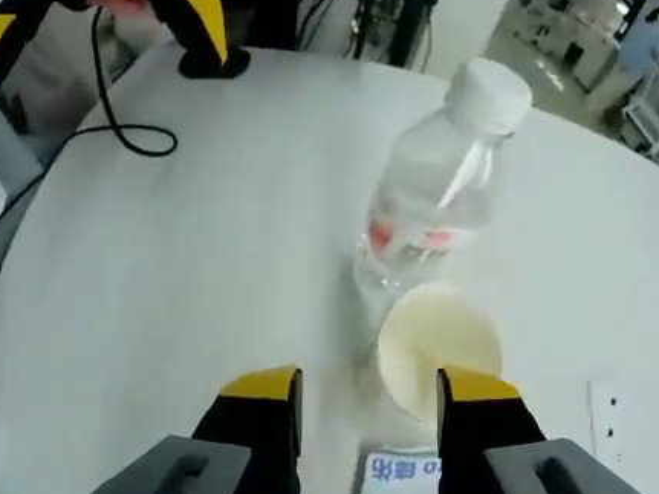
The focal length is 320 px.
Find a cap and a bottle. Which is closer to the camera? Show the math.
Cap: pixel (488, 97), depth ≈ 10.3 cm
Bottle: pixel (430, 204), depth ≈ 14.0 cm
Depths: 10.3 < 14.0
Answer: cap
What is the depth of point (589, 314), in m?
0.26
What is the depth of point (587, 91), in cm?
282.5
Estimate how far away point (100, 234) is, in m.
0.21
